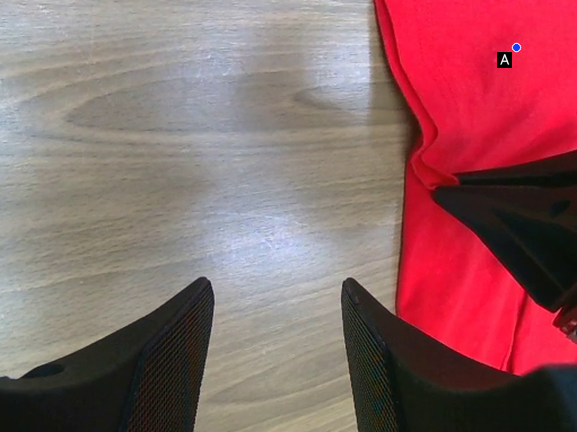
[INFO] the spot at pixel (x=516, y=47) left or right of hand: right
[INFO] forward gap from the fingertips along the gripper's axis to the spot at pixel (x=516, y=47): 16 centimeters
